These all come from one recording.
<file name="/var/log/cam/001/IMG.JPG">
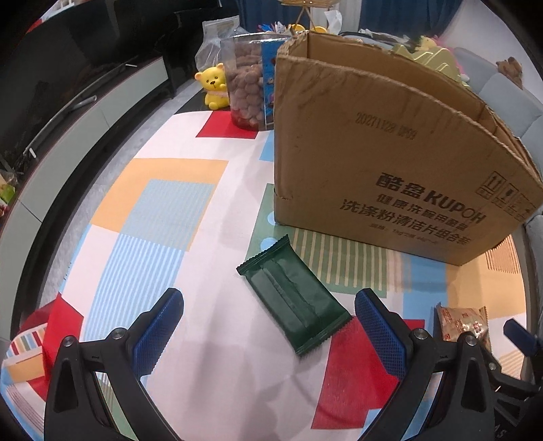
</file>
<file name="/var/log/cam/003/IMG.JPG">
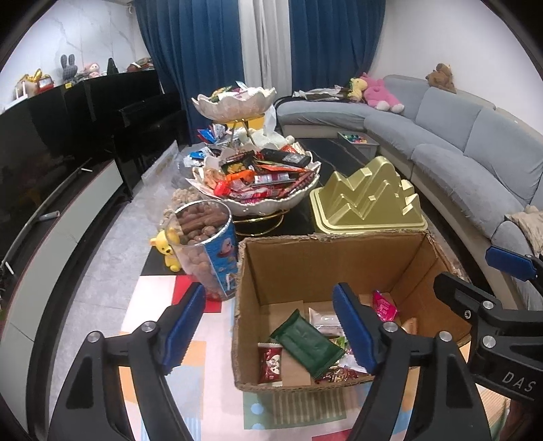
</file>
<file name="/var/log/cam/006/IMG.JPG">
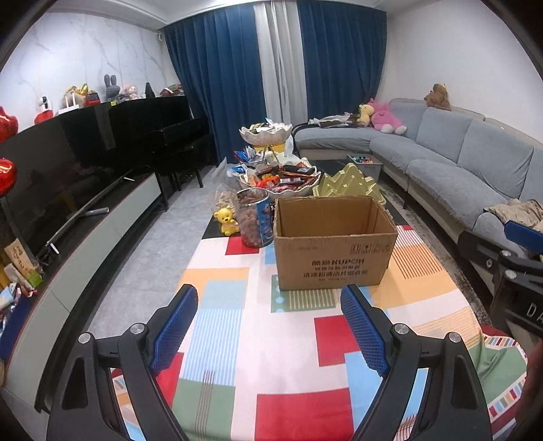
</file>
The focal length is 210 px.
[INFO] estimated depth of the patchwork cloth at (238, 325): 0.386m
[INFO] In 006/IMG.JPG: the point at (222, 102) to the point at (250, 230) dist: 2.474m
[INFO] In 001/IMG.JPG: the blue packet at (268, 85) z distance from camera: 0.221m
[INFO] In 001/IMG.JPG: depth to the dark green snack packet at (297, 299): 0.159m
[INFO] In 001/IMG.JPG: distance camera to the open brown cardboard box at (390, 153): 0.094m
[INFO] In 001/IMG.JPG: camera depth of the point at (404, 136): 0.082m
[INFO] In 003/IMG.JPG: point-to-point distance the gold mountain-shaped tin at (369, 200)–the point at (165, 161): 0.427m
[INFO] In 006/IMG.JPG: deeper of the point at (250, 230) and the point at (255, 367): The point at (250, 230)
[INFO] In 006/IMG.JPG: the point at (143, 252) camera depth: 1.317m
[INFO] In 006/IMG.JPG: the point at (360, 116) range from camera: 2.147m
